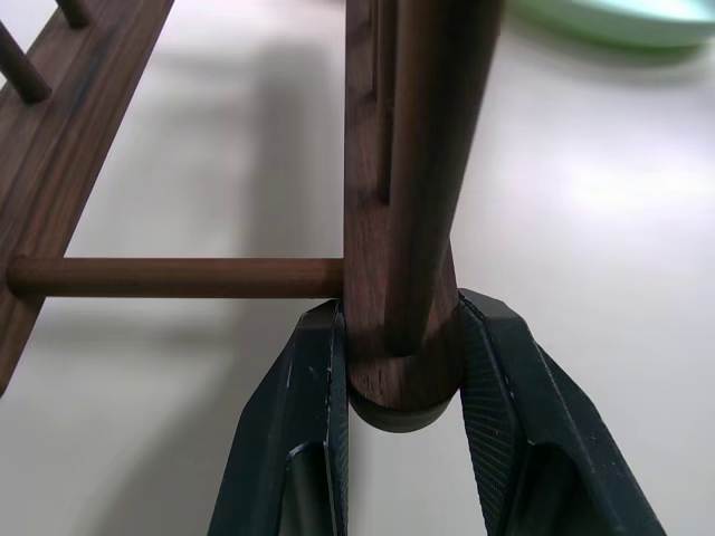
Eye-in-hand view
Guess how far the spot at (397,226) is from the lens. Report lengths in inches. The spot at (397,226) sits about 2.4 in away.
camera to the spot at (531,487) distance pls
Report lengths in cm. Looks like 6.2 cm.
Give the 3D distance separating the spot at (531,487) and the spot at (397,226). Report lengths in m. Best guess: 0.042 m.
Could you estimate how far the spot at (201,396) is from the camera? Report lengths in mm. The spot at (201,396) sits about 113 mm away.
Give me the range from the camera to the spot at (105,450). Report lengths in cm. 10.4 cm, roughly.
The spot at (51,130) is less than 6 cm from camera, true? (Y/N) N
